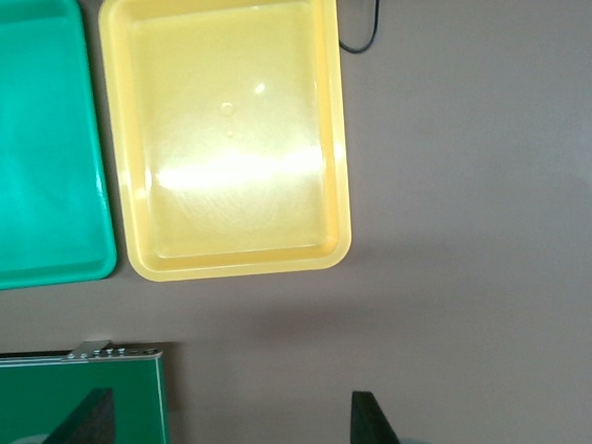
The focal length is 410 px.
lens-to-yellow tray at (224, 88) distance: 18.9 inches
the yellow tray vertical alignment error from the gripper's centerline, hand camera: up 8.5 inches
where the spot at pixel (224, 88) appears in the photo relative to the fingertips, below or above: above
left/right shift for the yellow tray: left 1.3 inches
